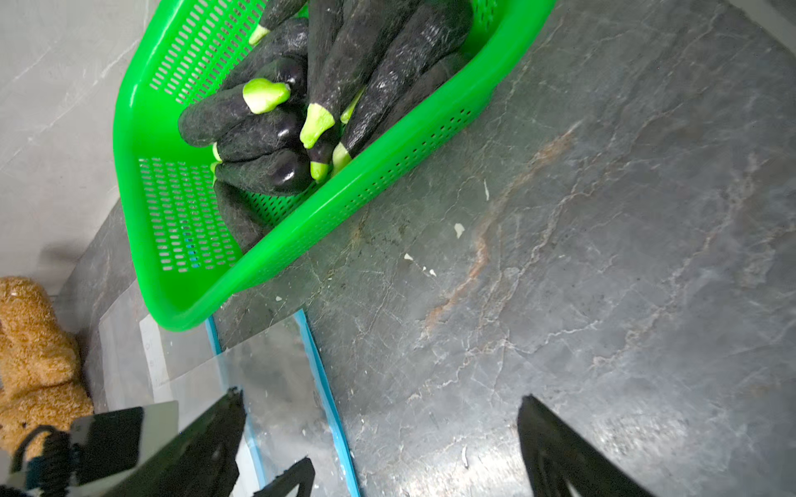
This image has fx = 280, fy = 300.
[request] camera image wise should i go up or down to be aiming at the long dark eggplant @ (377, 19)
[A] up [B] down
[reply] A
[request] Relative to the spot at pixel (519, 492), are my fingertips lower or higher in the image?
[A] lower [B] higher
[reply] B
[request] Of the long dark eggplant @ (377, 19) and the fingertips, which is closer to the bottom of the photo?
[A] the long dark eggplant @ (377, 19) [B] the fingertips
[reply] B
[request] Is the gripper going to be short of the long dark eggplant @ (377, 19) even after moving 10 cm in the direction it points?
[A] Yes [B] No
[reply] A
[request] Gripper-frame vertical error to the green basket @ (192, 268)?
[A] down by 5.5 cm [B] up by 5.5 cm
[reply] A
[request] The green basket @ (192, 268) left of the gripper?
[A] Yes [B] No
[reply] A
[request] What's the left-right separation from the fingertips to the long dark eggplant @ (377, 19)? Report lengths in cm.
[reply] Left by 0.6 cm.
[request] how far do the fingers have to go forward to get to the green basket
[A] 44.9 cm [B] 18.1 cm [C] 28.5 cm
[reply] B
